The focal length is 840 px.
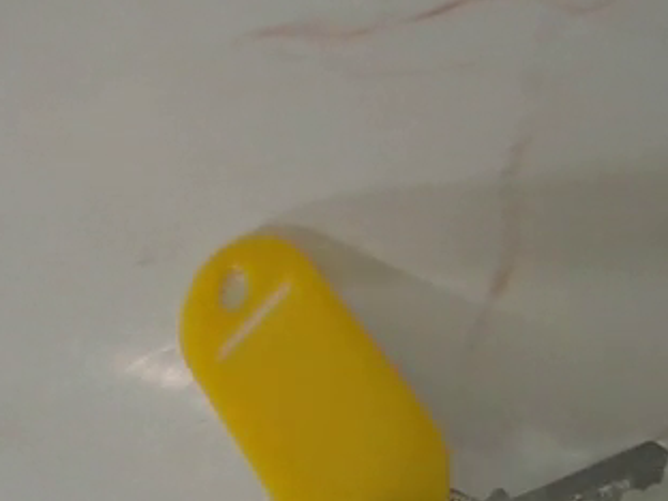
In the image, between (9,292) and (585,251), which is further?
(9,292)

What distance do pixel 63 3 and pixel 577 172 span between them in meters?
0.07

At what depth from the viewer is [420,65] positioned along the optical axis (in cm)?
10.5

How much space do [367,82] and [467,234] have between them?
23 mm

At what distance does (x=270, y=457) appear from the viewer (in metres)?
0.11

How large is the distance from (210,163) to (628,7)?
0.188 feet

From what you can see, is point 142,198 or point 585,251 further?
point 142,198

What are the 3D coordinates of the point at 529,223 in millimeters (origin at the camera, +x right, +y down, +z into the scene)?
(24, -3, 103)

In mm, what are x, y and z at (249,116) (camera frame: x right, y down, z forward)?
(-11, -18, 114)

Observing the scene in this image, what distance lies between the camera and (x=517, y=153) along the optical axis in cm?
10.2

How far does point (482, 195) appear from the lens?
0.343 ft

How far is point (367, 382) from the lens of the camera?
0.11 metres

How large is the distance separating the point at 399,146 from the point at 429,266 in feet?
0.05

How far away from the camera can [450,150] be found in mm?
105

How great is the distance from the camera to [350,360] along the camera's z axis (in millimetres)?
108

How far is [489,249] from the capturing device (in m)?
0.10

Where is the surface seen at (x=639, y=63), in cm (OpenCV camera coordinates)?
(3.5, -2.2, 9.6)

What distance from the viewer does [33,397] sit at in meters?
0.13

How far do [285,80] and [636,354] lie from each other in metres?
0.06

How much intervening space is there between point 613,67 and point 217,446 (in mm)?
76
